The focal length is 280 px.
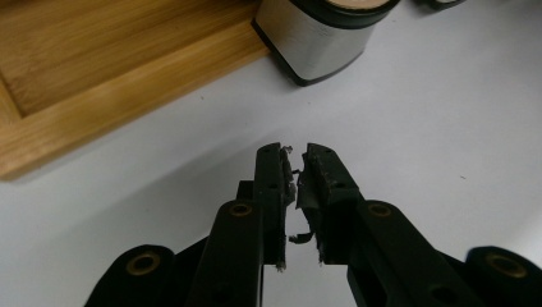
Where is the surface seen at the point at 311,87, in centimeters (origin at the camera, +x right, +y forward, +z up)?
(2.4, 16.7, 4.0)

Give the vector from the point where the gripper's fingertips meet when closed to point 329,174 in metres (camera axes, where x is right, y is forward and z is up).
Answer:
(0.008, -0.030, 0.001)

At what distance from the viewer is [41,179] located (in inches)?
5.07

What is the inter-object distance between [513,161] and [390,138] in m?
0.091

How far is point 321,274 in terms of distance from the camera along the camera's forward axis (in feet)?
0.469

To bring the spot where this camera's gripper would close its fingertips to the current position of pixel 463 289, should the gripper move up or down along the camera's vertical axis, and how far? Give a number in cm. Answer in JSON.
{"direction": "down", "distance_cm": 1.6}

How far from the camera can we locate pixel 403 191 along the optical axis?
0.163m

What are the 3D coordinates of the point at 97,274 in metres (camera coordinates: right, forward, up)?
(-0.078, 0.124, -0.055)

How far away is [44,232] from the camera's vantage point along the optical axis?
124mm

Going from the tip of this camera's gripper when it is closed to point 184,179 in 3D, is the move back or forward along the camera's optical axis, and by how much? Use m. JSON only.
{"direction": "forward", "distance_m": 0.028}

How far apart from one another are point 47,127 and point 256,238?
4.85 inches

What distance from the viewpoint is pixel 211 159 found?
146mm

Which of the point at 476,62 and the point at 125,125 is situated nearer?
the point at 125,125

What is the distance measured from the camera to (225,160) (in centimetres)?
14.7

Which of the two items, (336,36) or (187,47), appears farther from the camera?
(187,47)

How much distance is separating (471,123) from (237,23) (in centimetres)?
16.5

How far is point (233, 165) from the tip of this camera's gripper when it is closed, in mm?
45

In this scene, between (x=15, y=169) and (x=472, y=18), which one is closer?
(x=15, y=169)

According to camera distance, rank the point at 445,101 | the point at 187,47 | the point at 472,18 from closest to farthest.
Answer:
the point at 187,47
the point at 445,101
the point at 472,18

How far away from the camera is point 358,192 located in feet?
0.251

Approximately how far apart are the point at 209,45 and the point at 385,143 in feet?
0.384

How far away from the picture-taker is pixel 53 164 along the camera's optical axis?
13.1 centimetres

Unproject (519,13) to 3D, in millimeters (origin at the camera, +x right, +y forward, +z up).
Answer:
(198, 220, 112)

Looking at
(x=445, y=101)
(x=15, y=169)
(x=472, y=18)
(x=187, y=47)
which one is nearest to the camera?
(x=15, y=169)

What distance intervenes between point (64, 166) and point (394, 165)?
6.92 inches

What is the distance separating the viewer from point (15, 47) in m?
0.136

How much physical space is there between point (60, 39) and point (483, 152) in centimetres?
25.8
